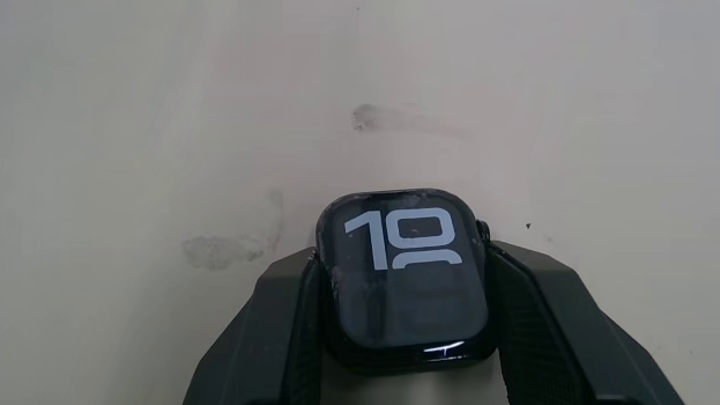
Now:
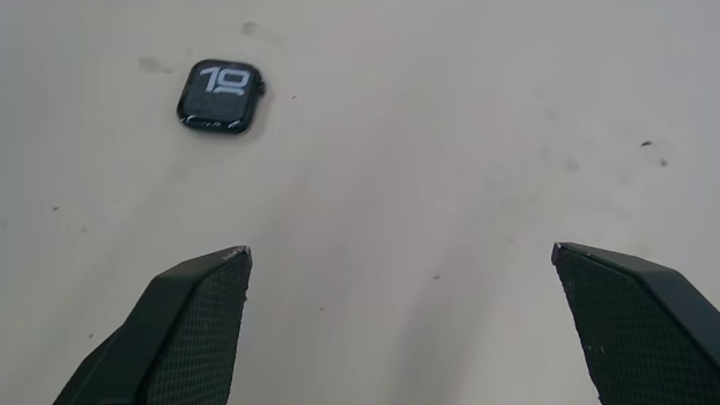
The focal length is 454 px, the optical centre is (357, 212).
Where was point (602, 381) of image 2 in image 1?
on the gripper
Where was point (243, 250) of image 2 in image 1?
on the gripper
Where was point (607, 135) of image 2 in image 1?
out of view
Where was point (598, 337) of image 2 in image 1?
on the gripper
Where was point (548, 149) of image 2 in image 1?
out of view
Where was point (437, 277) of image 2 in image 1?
out of view
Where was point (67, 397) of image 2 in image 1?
on the gripper
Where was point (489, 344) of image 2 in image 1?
out of view
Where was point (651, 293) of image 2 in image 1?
on the gripper
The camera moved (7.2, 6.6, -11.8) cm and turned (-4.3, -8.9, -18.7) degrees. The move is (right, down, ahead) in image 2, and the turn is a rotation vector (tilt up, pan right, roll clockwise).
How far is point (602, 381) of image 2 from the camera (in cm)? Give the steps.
In image 1: it moves with the camera, so can't triangulate
Depth ≈ 8.3 cm
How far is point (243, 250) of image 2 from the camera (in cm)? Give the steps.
In image 1: it moves with the camera, so can't triangulate
Depth ≈ 10.0 cm
